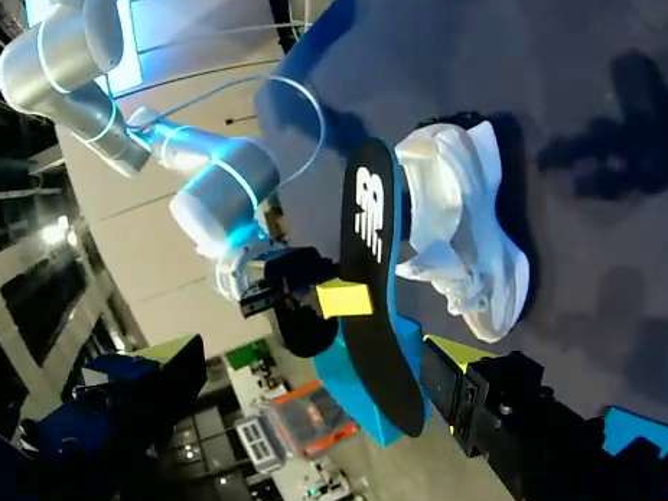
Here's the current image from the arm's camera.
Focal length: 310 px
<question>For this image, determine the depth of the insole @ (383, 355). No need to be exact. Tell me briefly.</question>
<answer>Close to 22 centimeters.</answer>
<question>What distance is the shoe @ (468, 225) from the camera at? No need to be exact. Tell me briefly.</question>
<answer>Estimated at 29 centimeters.</answer>
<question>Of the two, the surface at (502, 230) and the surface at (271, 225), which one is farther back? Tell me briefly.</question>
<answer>Probably the surface at (271, 225).</answer>
